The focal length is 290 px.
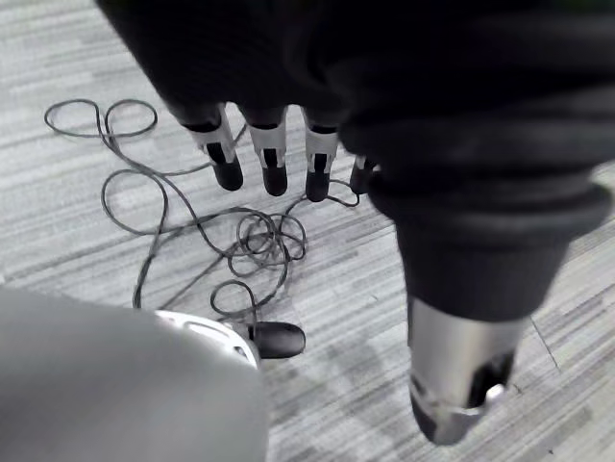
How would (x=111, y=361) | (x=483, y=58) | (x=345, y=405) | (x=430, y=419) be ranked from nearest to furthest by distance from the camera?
(x=483, y=58), (x=430, y=419), (x=111, y=361), (x=345, y=405)

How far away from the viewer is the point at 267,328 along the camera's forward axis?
1.708 ft

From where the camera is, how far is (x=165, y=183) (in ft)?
1.938

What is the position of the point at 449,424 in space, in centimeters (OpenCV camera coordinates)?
(3.9, 5.3, 8.4)

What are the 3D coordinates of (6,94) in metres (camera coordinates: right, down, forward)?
(-0.644, -0.304, 0.596)

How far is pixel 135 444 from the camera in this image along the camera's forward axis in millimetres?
145

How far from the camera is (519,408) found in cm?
56.3

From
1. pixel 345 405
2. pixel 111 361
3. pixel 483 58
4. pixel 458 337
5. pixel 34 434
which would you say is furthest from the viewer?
pixel 345 405

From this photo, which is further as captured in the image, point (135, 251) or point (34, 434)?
point (135, 251)

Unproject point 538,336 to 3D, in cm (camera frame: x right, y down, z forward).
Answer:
(47.0, 20.1, 60.8)

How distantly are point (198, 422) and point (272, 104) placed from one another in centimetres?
18.8

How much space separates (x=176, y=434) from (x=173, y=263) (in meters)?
0.438

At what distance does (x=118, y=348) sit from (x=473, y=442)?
632 millimetres

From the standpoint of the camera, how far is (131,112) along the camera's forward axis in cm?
62.0

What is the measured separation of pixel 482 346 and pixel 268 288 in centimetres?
52.3

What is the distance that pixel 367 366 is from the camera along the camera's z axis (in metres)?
0.551

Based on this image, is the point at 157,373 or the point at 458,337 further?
the point at 157,373

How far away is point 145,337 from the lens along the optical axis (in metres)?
0.188

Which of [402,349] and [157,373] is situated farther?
[402,349]

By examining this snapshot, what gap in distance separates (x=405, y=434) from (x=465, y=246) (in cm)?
60.8

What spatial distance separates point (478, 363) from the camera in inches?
2.62

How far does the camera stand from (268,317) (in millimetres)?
552
